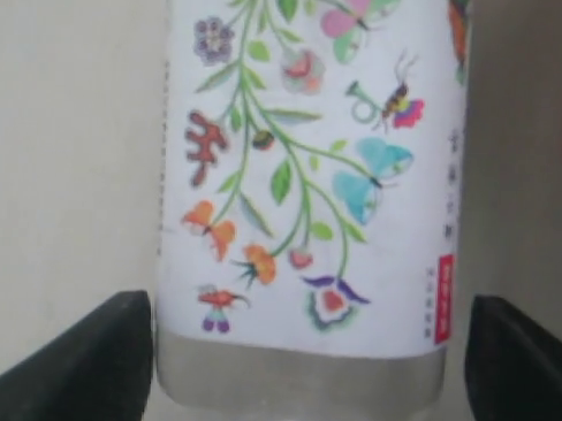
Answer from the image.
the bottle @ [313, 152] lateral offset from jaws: left 0.1 cm
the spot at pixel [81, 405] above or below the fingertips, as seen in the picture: below
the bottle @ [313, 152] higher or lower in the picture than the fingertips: higher
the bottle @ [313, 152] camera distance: 10.2 cm
